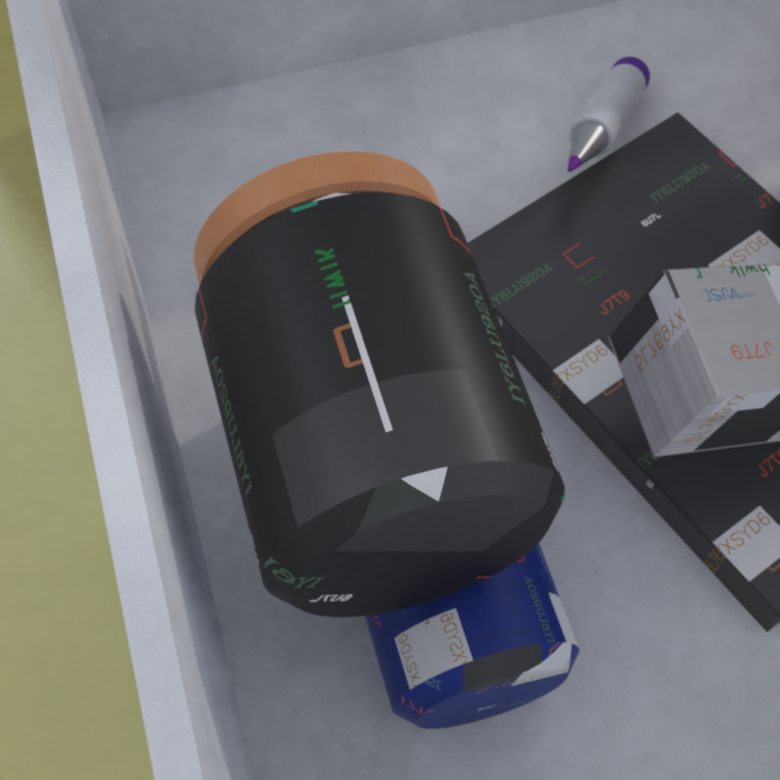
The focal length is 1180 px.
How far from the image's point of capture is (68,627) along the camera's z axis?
409 mm

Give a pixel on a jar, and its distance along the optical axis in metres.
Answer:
[366,389], 0.288 metres

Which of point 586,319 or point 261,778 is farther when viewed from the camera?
point 586,319

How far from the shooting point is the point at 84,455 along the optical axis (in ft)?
1.447

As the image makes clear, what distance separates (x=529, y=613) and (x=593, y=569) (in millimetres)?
74

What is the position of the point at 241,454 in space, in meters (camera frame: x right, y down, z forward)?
(-0.039, 0.017, 0.308)

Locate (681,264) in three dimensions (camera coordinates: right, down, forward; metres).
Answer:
(0.114, -0.049, 0.459)

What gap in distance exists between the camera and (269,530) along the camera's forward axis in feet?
0.961

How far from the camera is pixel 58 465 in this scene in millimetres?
439

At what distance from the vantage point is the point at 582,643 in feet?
1.323

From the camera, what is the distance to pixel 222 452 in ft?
1.438

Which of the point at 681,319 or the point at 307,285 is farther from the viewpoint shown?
the point at 681,319

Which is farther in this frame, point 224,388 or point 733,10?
point 733,10

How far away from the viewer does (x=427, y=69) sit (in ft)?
1.736

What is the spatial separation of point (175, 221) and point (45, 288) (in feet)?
0.196

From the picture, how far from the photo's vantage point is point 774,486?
0.414m

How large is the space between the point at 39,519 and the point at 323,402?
0.184 metres

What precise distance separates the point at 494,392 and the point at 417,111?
0.252m
